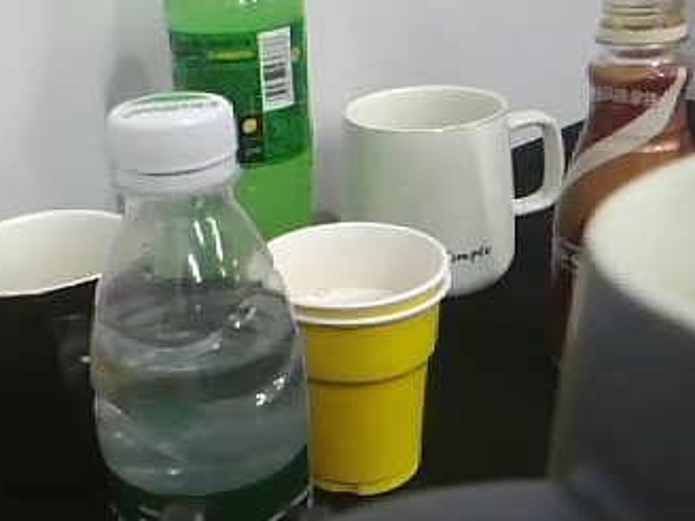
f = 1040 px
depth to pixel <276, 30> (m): 0.437
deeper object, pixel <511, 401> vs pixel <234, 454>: pixel <511, 401>
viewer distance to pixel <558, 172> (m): 0.563
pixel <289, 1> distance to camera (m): 0.443
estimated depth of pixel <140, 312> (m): 0.257
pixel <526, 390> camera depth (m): 0.441
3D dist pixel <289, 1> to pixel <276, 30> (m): 0.015
